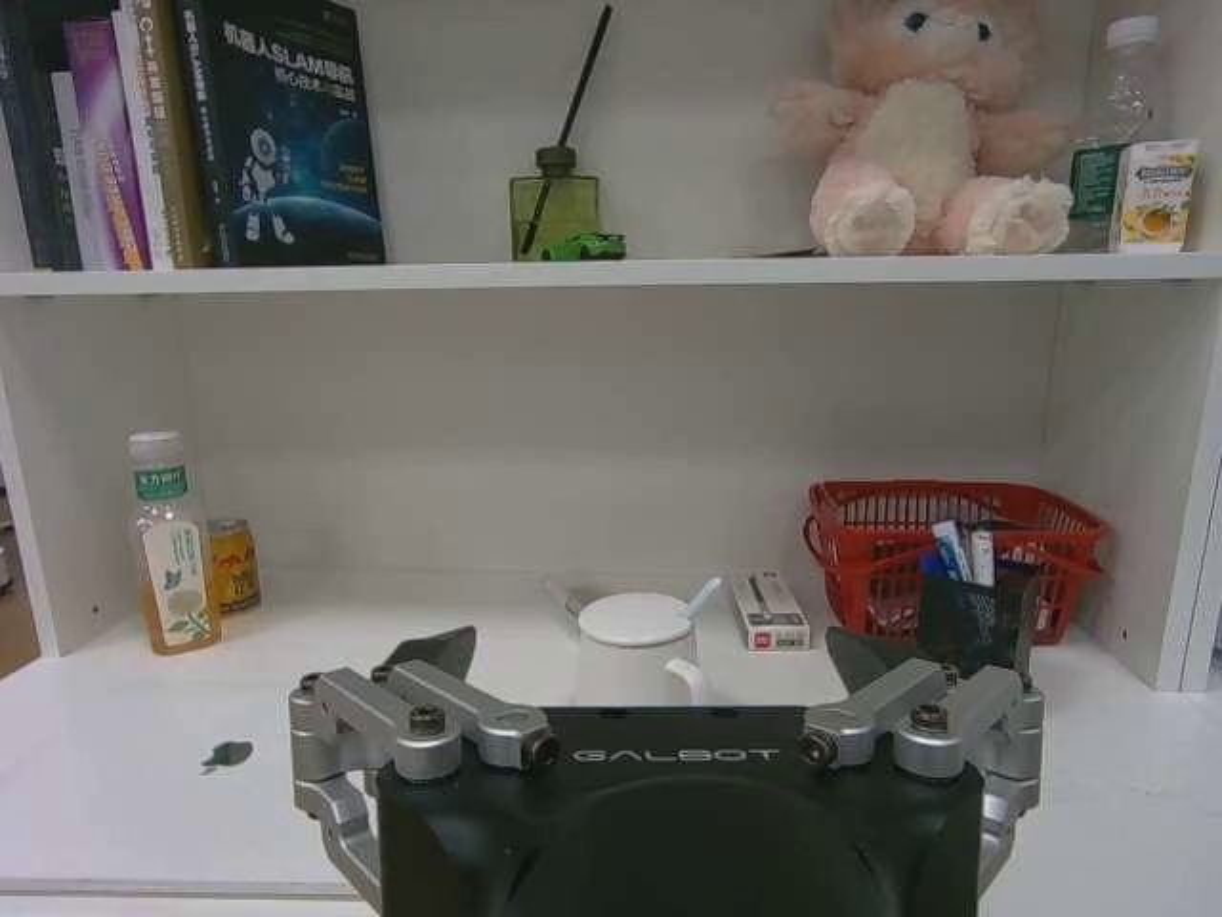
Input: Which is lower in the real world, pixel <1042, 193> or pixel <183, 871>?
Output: pixel <183, 871>
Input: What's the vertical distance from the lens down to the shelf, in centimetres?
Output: 31.6
